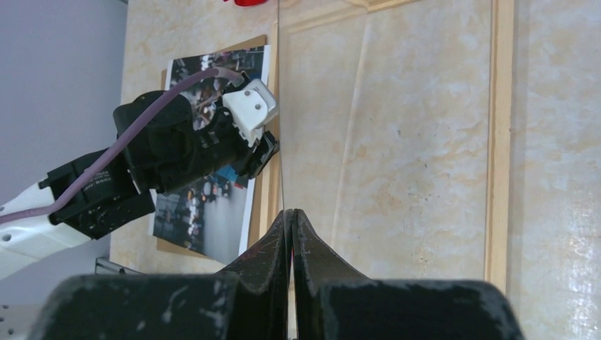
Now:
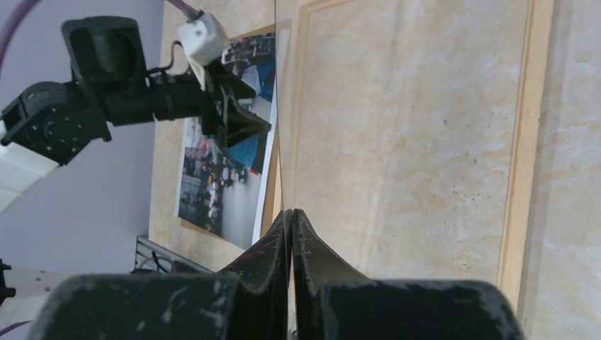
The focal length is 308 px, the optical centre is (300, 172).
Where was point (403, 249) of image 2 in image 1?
[367, 249]
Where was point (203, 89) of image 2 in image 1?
moved
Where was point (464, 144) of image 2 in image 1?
[416, 151]
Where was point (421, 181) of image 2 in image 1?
[380, 186]
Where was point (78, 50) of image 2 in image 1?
moved
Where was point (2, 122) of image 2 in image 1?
moved
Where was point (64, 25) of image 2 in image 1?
moved
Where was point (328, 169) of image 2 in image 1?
[296, 179]
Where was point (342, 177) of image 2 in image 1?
[309, 185]
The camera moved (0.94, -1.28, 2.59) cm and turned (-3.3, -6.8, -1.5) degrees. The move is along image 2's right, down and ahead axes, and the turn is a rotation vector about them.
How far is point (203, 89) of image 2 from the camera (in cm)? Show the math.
Match in image 1: it moved, so can't triangulate
Depth by eye ≈ 38.1 cm
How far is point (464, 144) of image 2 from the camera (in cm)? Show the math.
Match in image 1: (416, 151)
Lens distortion: small
Without the rotation = (416, 151) rotated by (3.3, 6.8, 1.5) degrees = (462, 135)
Disparity in y = 135 - 144 = -9 px, too small to triangulate
Depth by eye ≈ 34.6 cm
